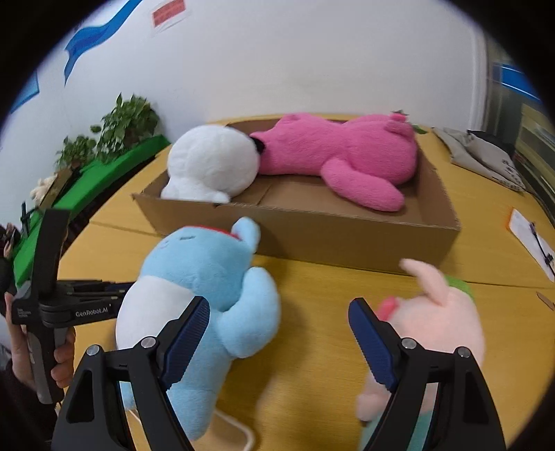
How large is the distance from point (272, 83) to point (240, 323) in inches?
37.48

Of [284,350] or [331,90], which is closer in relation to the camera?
[284,350]

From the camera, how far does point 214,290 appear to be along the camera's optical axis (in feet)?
0.538

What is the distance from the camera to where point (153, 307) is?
127 millimetres

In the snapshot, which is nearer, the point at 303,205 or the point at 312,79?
the point at 303,205

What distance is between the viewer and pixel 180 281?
0.152 meters

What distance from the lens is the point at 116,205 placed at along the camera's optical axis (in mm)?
469

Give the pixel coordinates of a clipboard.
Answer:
(530,239)

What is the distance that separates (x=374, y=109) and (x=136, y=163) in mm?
1221

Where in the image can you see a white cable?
[249,432]

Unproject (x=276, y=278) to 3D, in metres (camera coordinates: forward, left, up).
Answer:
(0.252, 0.002, -0.046)

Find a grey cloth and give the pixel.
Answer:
(485,152)

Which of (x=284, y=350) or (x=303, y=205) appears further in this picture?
(x=303, y=205)

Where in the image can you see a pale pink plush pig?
(440, 323)

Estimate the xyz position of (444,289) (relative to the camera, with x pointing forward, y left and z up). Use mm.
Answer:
(114, -116, -35)

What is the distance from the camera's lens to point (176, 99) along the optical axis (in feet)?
2.892

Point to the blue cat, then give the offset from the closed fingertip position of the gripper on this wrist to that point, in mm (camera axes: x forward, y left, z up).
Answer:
(194,287), offset (26, 67, -1)

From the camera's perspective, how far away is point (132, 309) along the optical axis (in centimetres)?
12.4

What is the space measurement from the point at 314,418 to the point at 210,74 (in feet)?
3.893

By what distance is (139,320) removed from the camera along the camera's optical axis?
119 millimetres

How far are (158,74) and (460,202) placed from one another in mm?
1397

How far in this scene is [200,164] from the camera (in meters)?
0.283

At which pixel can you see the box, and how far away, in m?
(347, 235), 0.206 m
